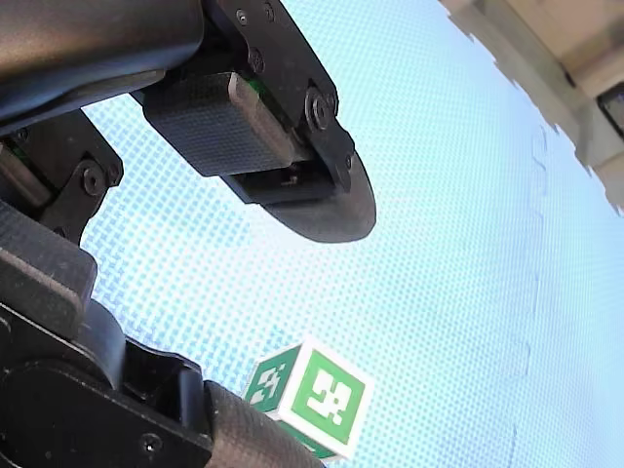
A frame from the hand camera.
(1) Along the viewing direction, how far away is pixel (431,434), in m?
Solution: 0.290 meters
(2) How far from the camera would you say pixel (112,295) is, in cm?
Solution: 22.6 centimeters
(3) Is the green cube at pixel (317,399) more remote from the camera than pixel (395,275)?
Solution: no
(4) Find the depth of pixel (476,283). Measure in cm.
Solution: 35.4 centimeters
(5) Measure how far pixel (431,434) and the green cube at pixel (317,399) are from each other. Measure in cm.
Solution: 9.9 centimeters
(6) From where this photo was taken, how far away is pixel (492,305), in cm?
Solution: 35.6 centimeters
